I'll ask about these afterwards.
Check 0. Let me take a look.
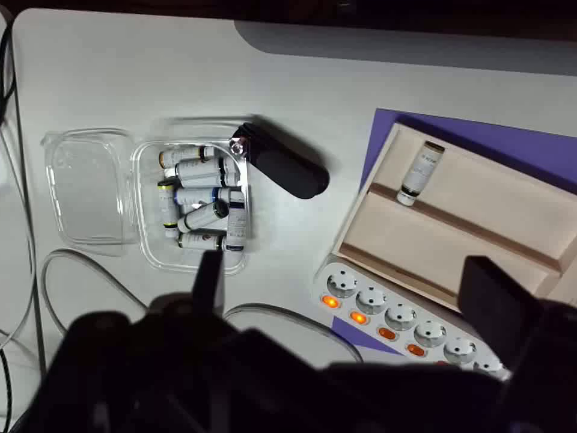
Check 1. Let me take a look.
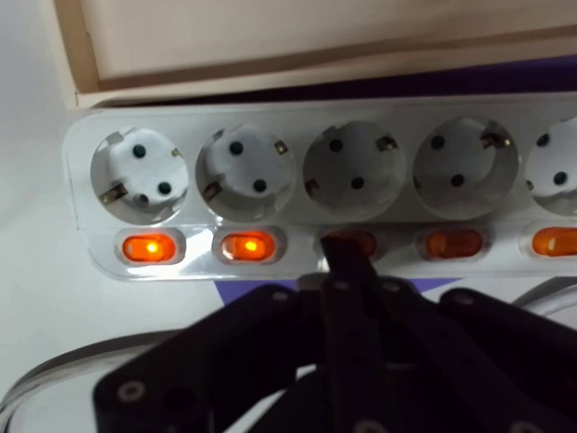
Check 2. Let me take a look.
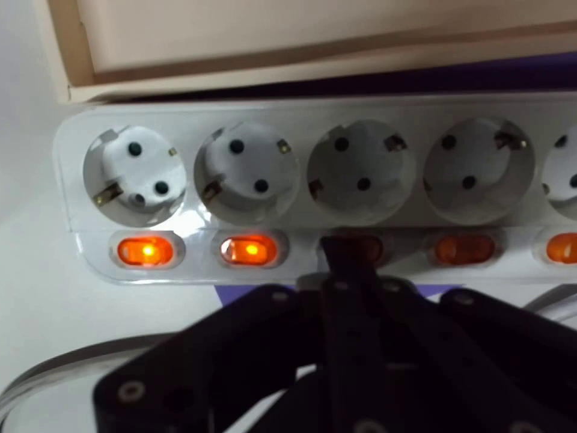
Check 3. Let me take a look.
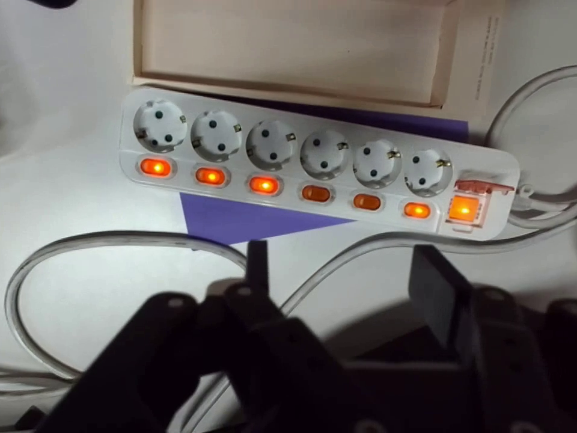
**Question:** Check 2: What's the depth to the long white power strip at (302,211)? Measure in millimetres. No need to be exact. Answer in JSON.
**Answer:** {"estimate_mm": 171}

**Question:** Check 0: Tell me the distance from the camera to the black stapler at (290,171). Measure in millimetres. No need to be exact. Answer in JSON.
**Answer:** {"estimate_mm": 532}

